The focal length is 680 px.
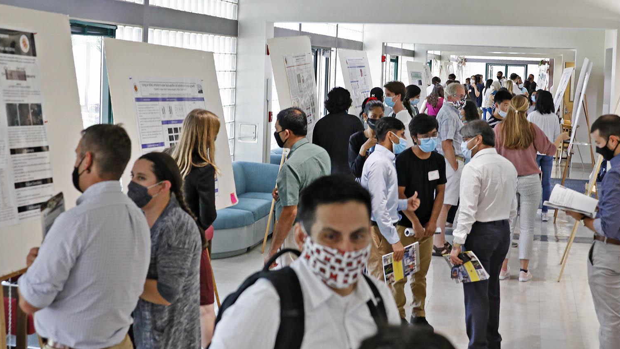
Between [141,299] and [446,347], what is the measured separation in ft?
7.35

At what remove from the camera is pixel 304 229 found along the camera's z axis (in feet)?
5.88

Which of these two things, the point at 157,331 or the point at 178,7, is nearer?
the point at 157,331

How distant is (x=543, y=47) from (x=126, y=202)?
17.4 metres

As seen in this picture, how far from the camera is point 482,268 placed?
14.6 ft

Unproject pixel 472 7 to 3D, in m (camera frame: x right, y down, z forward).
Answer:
(2.20, -2.26, 9.17)

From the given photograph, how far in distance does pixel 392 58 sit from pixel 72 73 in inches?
615

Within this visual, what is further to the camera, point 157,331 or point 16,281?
point 16,281

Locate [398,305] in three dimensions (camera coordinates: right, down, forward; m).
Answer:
(0.69, 1.02, 5.28)

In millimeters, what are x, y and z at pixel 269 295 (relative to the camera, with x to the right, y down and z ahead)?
(-97, 290, 1617)

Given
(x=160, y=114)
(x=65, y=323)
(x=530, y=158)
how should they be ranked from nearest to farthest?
(x=65, y=323) → (x=160, y=114) → (x=530, y=158)

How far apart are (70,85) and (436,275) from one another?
183 inches

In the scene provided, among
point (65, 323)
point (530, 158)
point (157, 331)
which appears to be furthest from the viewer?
point (530, 158)

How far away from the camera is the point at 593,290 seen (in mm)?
4307

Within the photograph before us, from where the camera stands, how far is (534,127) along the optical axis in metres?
6.93

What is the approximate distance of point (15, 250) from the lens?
324 centimetres

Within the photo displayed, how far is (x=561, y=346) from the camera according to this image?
17.2ft

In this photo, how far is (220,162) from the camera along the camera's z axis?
5771 millimetres

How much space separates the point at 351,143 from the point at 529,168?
5.82 feet

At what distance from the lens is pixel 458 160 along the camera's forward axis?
806 centimetres

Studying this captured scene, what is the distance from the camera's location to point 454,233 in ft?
15.1

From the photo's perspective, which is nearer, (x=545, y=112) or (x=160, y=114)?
(x=160, y=114)

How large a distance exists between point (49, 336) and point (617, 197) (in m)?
3.26
